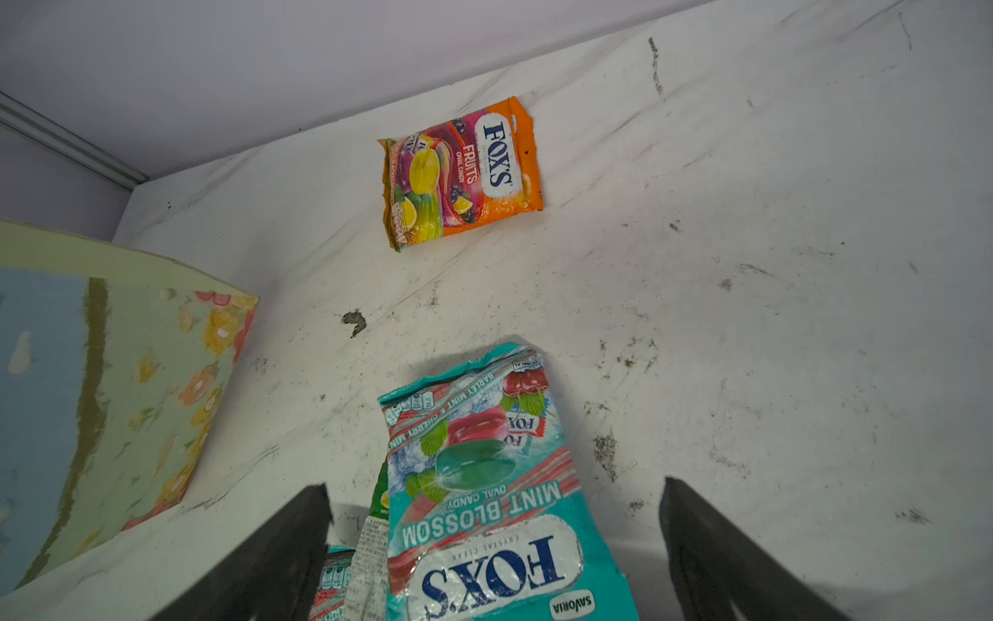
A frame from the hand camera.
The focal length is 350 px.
gripper translation to the teal packet @ 498,548 - Right: 0.01 m, down: 0.11 m and forward: 0.05 m.
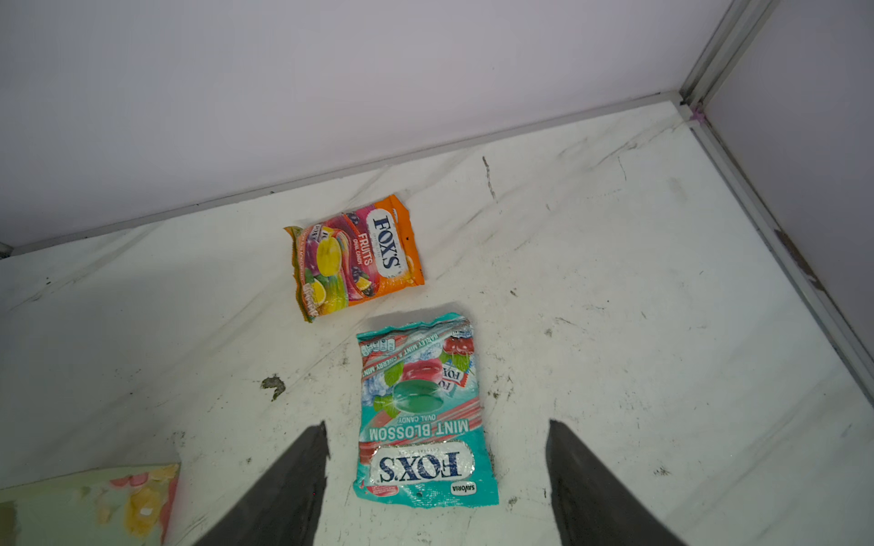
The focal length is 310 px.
gripper translation to the teal packet @ 423,453 - Left: 0.01 m, down: 0.19 m and forward: 0.12 m.
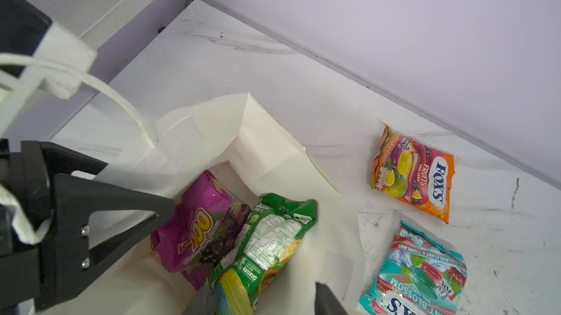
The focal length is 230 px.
gripper translation to the teal packet @ 412,298 - Right: 0.24 m, down: 0.24 m and forward: 0.17 m.
